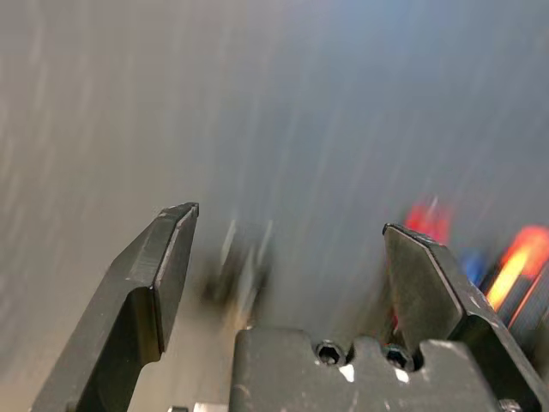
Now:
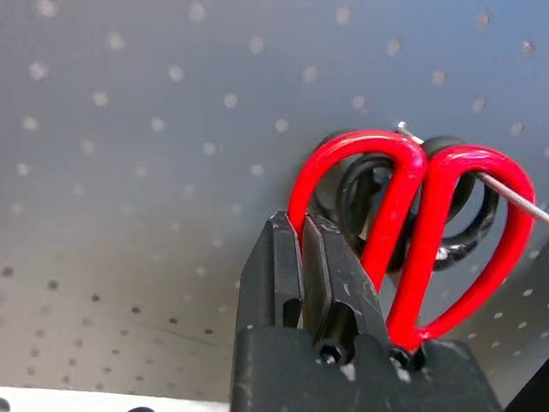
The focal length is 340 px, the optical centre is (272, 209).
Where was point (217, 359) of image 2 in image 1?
[204, 393]
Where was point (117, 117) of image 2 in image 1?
[89, 259]
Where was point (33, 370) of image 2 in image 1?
out of view
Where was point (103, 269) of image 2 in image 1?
hidden
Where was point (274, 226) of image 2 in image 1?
on the gripper
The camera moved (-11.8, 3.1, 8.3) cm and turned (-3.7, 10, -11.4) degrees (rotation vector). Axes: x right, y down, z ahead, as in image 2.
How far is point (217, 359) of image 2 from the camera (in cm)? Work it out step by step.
In image 1: (204, 393)
Lens distortion: small
With the camera's turn undone = (204, 393) rotated by (3.7, -10, 11.4) degrees = (108, 352)
Shift in x = 108 - 217 = -109 px
Pixels from centre = 108 - 272 = -164 px
Depth = (focal length × move right - pixels from centre × move ahead) / shift = (340 × (-11.8) - (-164) × 8.3) / (-109) = (-4012 - (-1361.2)) / (-109) = -2650.8 / (-109) = 24.3 cm
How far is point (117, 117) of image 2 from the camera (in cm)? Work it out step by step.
In image 1: (89, 259)
Lens distortion: small
With the camera's turn undone = (89, 259) rotated by (3.7, -10, 11.4) degrees = (0, 194)
Shift in x = 0 - 117 = -117 px
Pixels from centre = 0 - 272 = -272 px
Depth = (focal length × move right - pixels from centre × move ahead) / shift = (340 × (-11.8) - (-272) × 8.3) / (-117) = (-4012 - (-2257.6)) / (-117) = -1754.4 / (-117) = 15.0 cm
